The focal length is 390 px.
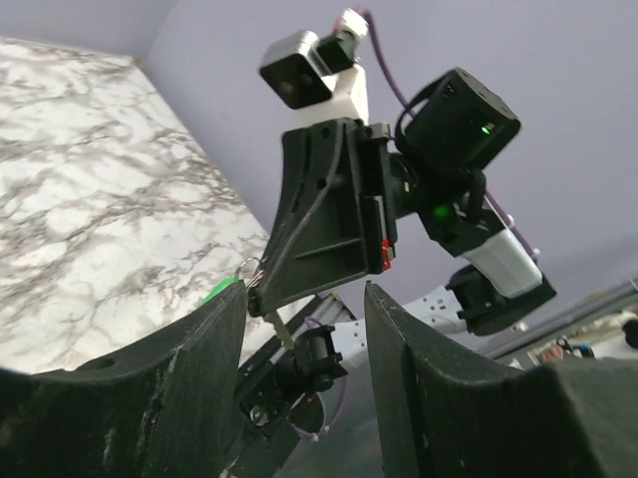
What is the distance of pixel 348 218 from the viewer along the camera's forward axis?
0.820 ft

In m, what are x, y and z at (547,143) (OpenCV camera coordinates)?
(0.395, -0.175, 0.675)

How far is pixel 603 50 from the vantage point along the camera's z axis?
1.997ft

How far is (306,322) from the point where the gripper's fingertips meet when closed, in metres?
0.664

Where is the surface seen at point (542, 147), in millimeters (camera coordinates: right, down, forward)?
(388, -169, 680)

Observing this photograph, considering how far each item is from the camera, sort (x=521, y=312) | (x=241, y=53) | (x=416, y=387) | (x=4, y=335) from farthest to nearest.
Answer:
(x=241, y=53) → (x=521, y=312) → (x=4, y=335) → (x=416, y=387)

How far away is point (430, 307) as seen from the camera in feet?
1.859

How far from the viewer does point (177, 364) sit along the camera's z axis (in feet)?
0.254

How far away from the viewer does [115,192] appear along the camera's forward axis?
659mm

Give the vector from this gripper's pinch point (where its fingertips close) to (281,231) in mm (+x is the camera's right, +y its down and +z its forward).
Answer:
(-17, -26, 81)

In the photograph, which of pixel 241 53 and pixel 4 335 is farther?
pixel 241 53

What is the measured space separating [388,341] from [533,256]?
0.481 metres

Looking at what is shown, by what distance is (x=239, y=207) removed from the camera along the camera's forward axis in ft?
2.907

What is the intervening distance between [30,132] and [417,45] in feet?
2.204

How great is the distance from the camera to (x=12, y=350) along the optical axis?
434 mm

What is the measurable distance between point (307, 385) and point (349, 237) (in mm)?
430

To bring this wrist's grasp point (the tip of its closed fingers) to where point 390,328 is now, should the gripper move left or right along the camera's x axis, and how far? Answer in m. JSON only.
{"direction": "right", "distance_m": 0.024}

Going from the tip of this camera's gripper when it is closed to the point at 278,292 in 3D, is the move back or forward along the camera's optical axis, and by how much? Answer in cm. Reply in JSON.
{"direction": "forward", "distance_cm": 6.5}

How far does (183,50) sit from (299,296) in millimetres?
898

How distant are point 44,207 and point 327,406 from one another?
0.569 meters

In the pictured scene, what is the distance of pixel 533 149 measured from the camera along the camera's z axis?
27.02 inches

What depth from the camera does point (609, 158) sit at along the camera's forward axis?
0.644m

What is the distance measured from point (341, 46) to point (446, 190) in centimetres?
15.0

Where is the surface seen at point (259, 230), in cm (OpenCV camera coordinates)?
(-14.1, -3.0, 88.9)

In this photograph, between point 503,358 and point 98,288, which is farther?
point 503,358

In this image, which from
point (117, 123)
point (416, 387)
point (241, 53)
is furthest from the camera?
point (241, 53)

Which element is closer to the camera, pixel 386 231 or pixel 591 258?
pixel 386 231
